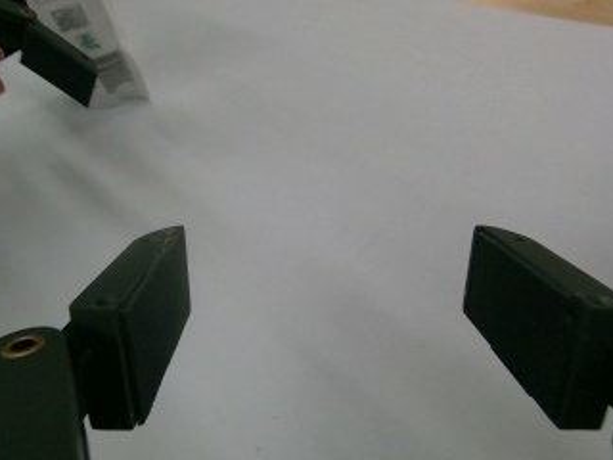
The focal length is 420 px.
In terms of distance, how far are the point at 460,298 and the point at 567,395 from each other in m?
0.122

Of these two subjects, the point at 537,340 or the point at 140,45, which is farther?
the point at 140,45

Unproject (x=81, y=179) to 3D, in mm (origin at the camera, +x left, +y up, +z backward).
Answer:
(160, 36, -290)

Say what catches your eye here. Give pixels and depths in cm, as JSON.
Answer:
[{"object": "pouch", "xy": [104, 48], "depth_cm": 30.9}]

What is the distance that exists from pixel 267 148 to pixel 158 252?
8.01 inches

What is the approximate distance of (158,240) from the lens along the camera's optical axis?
9.0 centimetres

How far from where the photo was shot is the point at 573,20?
1.052ft

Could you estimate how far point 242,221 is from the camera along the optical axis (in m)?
0.241

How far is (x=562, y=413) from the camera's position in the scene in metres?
0.074

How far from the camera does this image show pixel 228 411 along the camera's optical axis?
0.575ft

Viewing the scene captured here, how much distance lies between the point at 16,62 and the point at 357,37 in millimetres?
362

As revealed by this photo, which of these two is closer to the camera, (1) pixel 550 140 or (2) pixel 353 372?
(2) pixel 353 372

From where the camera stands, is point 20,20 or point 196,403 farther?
point 20,20

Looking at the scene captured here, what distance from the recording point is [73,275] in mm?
235

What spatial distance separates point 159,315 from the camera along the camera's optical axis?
0.262 feet

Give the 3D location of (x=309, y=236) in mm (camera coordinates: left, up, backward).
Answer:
(-1, -4, -227)

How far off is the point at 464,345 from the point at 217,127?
0.220 meters

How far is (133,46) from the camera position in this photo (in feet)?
1.346
